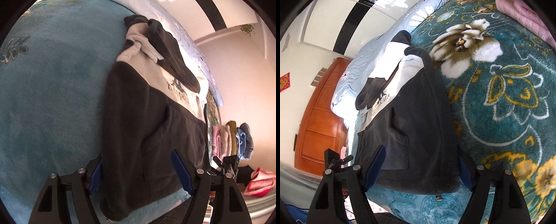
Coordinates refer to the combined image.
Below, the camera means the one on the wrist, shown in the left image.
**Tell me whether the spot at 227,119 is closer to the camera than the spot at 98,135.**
No.

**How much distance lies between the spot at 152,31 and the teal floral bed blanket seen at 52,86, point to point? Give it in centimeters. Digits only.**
19.3

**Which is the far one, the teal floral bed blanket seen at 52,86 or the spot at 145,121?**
spot at 145,121

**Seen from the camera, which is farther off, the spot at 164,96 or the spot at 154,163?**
spot at 164,96

